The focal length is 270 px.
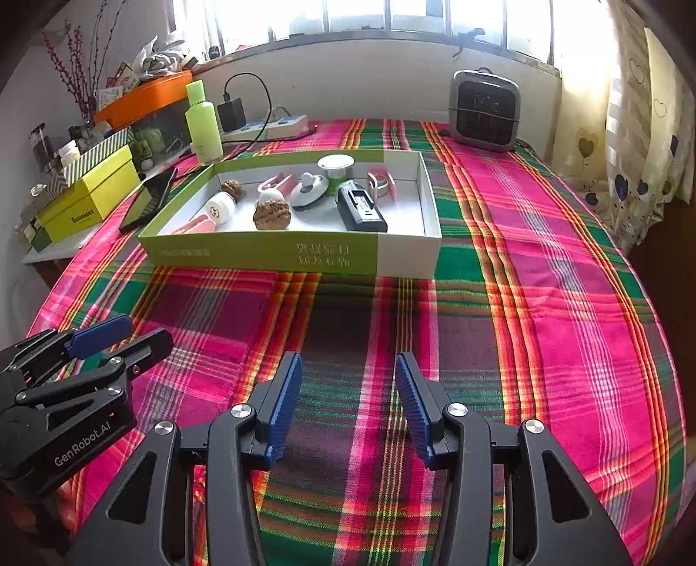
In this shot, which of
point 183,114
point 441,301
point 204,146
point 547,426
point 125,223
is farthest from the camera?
point 183,114

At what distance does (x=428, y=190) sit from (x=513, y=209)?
117 millimetres

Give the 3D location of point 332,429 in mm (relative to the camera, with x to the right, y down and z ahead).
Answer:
(-6, 65, 115)

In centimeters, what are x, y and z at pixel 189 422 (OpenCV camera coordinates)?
(-8.6, 7.1, 11.7)

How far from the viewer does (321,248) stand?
0.16 meters

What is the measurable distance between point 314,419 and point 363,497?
45mm

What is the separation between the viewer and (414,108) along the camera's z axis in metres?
0.50

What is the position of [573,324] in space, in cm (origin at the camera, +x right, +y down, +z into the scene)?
(15.8, 2.2, 13.5)

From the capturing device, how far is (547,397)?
10.9cm

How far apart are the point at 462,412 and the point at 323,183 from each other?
0.21 meters

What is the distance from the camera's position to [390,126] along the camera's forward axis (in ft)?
1.42

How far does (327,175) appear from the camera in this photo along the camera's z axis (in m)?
0.24

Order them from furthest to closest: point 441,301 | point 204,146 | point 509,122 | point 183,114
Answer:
point 183,114
point 204,146
point 509,122
point 441,301

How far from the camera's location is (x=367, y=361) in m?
0.14

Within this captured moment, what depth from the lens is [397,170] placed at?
0.25m

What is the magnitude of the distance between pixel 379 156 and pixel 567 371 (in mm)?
248

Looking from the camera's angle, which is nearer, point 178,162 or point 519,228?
point 519,228

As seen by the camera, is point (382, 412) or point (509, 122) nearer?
point (382, 412)

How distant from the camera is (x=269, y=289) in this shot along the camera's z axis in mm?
176

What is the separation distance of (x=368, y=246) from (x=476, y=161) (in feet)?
0.91

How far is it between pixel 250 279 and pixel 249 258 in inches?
0.61

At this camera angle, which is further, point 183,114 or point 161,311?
point 183,114

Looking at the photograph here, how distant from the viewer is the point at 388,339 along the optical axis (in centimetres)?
14.6
